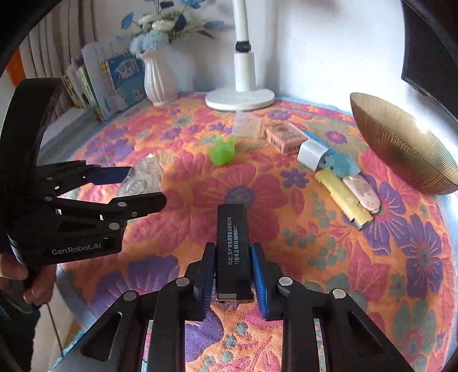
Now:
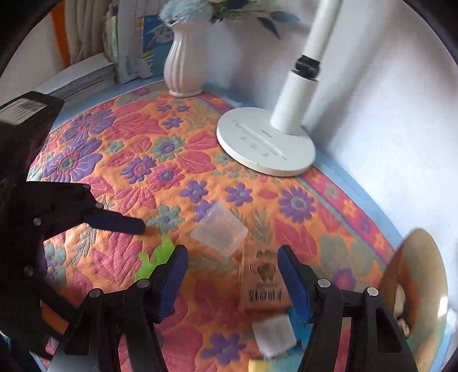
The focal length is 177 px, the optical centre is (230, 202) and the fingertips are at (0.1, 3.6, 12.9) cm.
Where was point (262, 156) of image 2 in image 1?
[244, 101]
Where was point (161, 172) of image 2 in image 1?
[189, 129]
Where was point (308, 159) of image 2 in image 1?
[271, 95]
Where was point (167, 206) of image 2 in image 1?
[206, 136]
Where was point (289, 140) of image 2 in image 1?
[254, 92]
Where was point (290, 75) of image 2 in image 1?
[235, 55]
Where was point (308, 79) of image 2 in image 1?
[247, 52]
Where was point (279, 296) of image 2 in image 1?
[298, 136]
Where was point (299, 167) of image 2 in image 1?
[268, 99]
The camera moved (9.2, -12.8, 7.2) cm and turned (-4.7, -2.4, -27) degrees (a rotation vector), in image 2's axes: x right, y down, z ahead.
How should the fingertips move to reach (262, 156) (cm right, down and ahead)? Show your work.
Match in image 1: (244, 101)
Lens distortion: too large to triangulate
Depth by eye ≈ 22.0 cm
Right of the camera ≈ 4.1 cm
Down from the camera ≈ -6.0 cm
From the fingertips = (right, down, depth) − fingertips = (4.1, -6.0, 22.0) − (0.1, 3.6, 12.9) = (4.0, -9.6, 9.1) cm
Between the fingers? no
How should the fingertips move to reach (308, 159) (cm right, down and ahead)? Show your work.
Match in image 1: (271, 95)
Lens distortion: too large to triangulate
Depth by eye ≈ 23.4 cm
Right of the camera ≈ 11.2 cm
Down from the camera ≈ -6.3 cm
From the fingertips = (right, down, depth) − fingertips = (11.2, -6.3, 23.4) − (0.1, 3.6, 12.9) = (11.1, -9.9, 10.5) cm
Between the fingers? no
